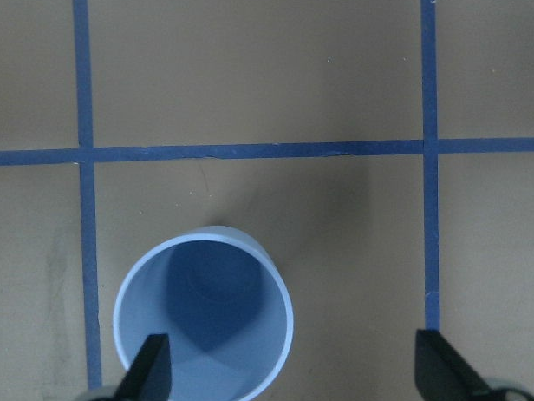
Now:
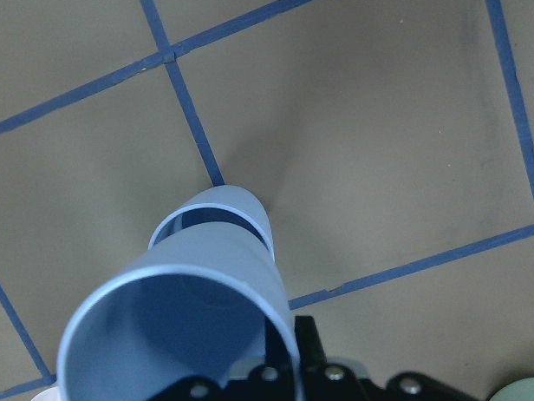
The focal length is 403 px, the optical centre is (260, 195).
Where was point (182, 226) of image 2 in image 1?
out of view
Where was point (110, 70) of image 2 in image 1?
out of view
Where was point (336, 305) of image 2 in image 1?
out of view
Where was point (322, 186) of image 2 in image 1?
out of view
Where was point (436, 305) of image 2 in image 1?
out of view
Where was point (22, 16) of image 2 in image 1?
out of view
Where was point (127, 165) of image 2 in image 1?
out of view
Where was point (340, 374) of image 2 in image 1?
on the gripper
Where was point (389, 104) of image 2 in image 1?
out of view
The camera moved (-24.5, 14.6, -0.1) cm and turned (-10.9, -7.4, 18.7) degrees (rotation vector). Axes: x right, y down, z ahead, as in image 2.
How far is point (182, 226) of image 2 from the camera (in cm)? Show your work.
Same point in image 1: out of view, so can't triangulate
Estimated depth ~ 31.9 cm
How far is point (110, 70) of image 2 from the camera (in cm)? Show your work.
Same point in image 1: out of view, so can't triangulate
Estimated depth ~ 32.3 cm
